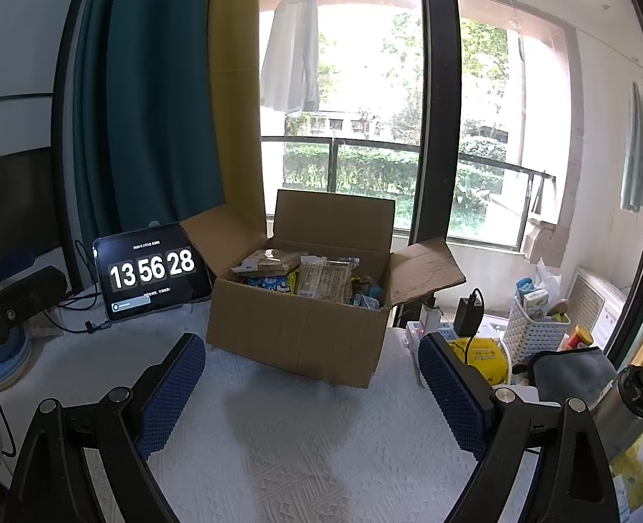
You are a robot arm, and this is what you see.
What distance separates the point at column 442, row 461 from the camera? No need to be exact.
around 278 millimetres
How far is it from the corrugated cardboard box seen at column 297, row 336 over to the point at column 345, row 139? No need to be exact.
around 1761 millimetres
Next, the distance between the point at column 234, row 25 and the point at column 157, row 131. No need to be exact.
around 267 millimetres
How do the point at column 157, row 131 and the corrugated cardboard box seen at column 297, row 336 compare, which is closer to the camera?
the corrugated cardboard box seen at column 297, row 336
Can you measure the point at column 458, row 427 to the point at column 171, row 187? No need to be exact.
around 637 millimetres
